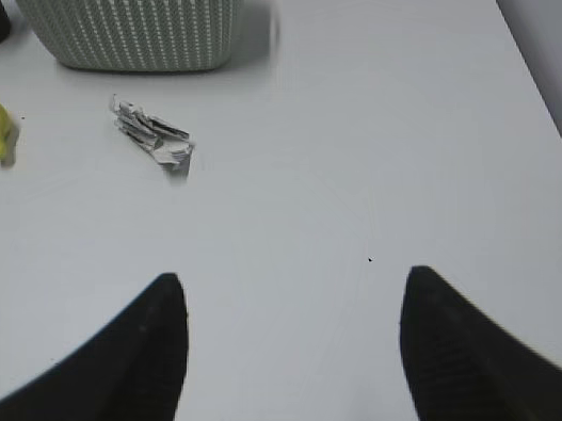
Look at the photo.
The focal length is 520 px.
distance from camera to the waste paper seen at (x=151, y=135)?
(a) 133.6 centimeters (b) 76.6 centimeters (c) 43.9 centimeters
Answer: c
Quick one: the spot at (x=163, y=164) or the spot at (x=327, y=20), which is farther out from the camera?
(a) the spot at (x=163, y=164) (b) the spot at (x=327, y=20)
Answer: b
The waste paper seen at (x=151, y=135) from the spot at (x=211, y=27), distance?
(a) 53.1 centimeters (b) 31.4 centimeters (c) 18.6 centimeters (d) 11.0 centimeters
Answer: d
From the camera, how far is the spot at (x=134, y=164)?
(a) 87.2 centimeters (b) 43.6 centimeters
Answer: b
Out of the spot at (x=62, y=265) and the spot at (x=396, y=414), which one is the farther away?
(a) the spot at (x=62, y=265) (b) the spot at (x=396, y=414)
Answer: a
